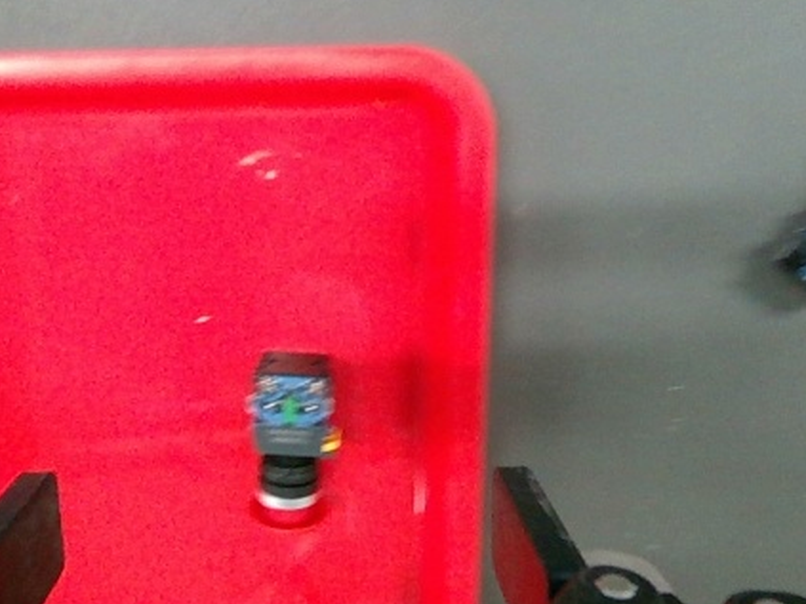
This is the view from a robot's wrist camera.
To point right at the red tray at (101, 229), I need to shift 93 millimetres left and 51 millimetres up.
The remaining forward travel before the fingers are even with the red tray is 179 millimetres.
